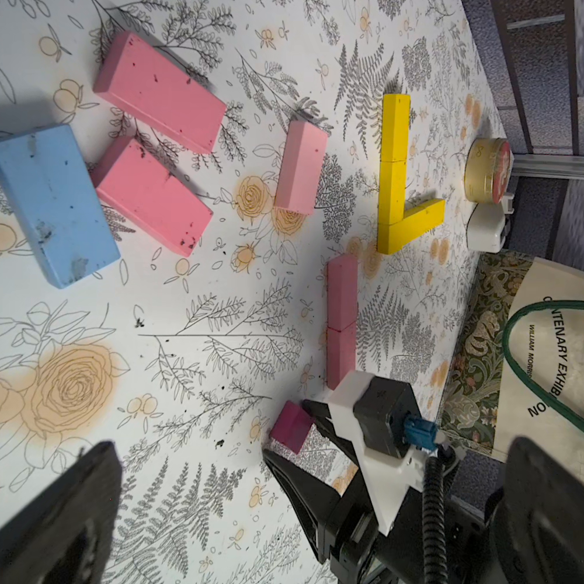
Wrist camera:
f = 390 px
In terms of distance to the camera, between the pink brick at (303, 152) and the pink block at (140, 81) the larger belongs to the pink brick.
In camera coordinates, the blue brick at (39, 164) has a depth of 6.1 inches.
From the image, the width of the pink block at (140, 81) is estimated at 1.2 inches.
